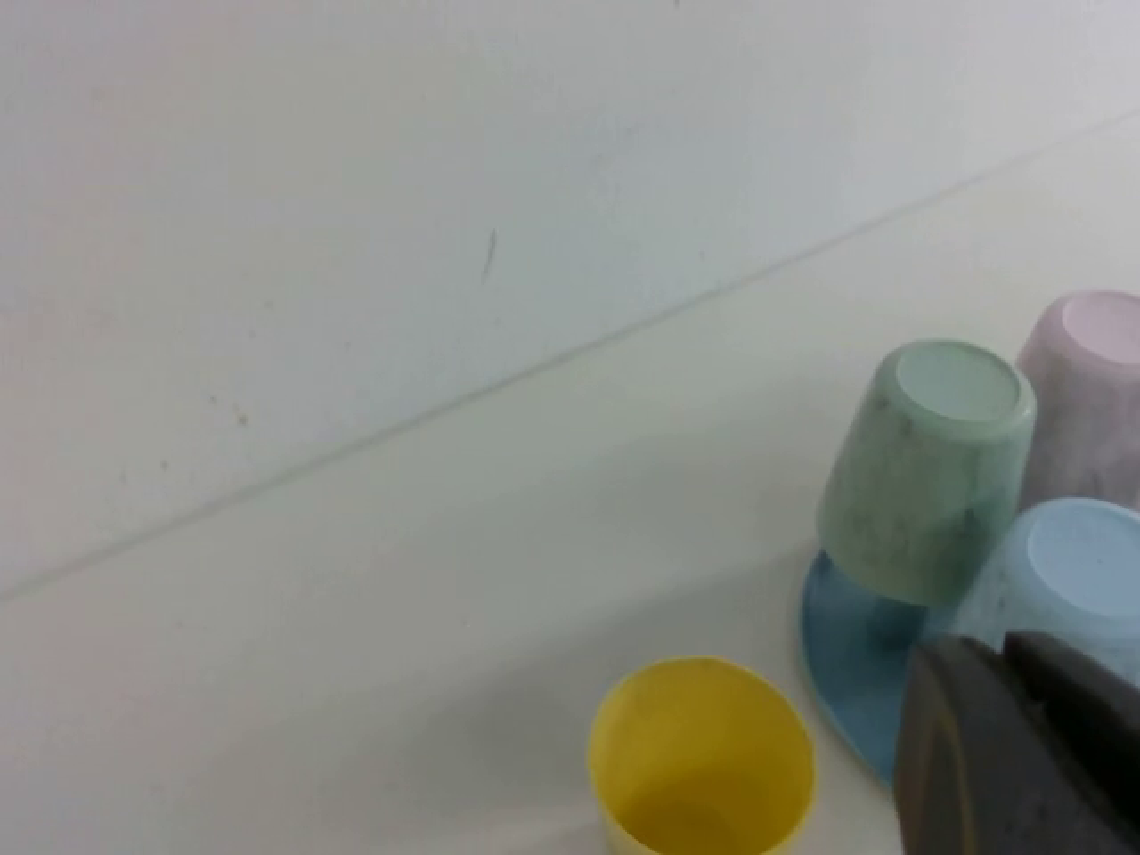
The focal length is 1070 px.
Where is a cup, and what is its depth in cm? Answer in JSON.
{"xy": [702, 757], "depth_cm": 43.6}
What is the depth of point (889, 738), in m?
0.469
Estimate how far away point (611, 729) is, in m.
0.401
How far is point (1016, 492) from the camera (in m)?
0.422
